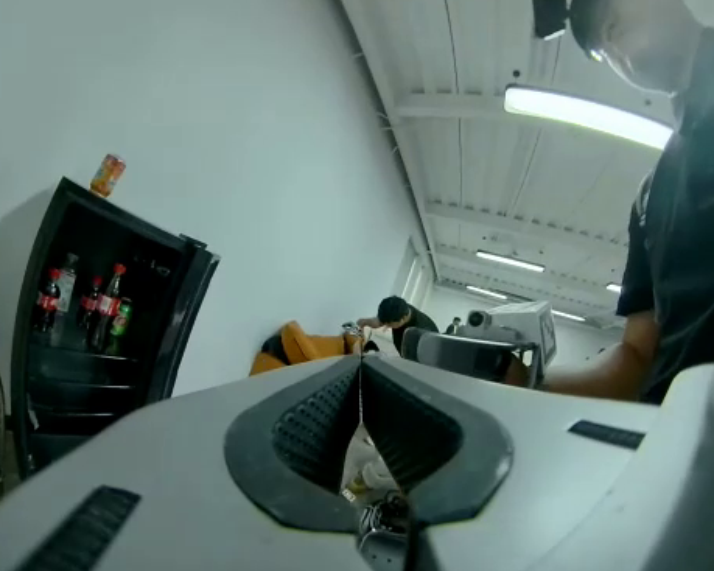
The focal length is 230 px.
The spot at [444, 103] or the spot at [400, 207]: which one is farther away from the camera?

the spot at [400, 207]

Looking at this photo, what's the depth of the spot at [223, 81] (centimetres)?

67.0 cm, roughly.

what is distance of the spot at [249, 122] to the camera
(Unit: centimetres)

The depth is 86.7 cm.

Let me check the distance from the spot at [249, 122] to the spot at [360, 45]. (Unit: centimetres)

Around 122.3 cm.

What distance is the spot at [193, 296] from the camera at (centimetres)?

Approximately 54.7 cm.

